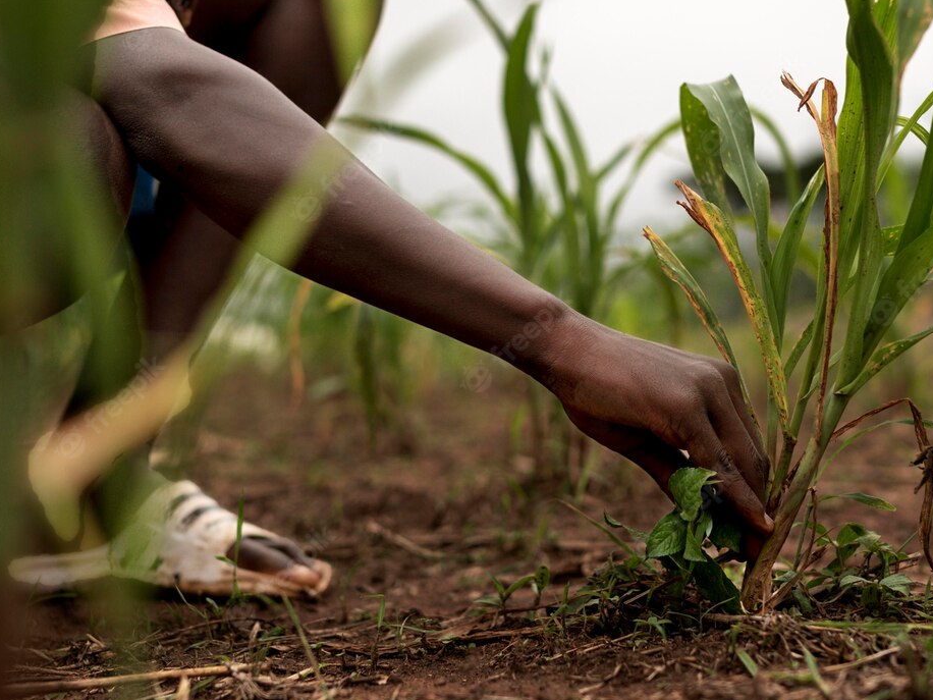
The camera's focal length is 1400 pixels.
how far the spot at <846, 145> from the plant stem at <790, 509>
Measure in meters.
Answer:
0.226
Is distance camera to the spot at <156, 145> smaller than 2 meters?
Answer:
Yes.
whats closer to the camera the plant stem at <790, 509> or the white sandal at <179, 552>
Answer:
plant stem
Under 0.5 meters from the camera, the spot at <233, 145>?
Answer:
No.
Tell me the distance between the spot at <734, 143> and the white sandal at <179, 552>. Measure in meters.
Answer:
0.548
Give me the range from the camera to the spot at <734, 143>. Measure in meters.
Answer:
0.909
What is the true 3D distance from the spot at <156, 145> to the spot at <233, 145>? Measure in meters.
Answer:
0.065
